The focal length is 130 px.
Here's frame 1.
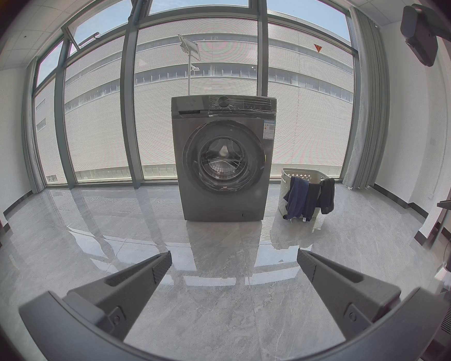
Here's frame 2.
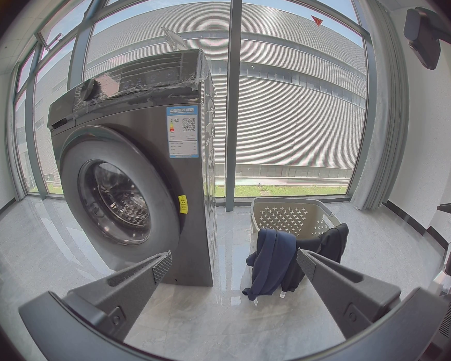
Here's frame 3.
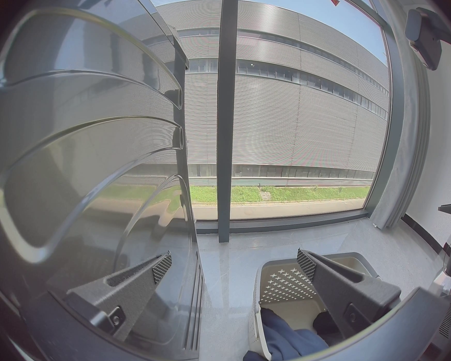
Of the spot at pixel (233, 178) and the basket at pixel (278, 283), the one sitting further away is the spot at pixel (233, 178).
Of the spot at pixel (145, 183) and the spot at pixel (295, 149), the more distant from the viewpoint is the spot at pixel (295, 149).
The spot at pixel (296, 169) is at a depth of 0.81 m.
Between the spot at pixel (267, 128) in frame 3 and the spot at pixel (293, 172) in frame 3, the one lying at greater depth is the spot at pixel (293, 172) in frame 3.
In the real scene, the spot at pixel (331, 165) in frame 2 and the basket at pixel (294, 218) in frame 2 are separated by 0.96 m, point to point.
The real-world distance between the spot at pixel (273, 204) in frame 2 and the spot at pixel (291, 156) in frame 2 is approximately 0.68 m.
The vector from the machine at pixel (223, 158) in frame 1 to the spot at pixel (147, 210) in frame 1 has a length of 0.85 m.
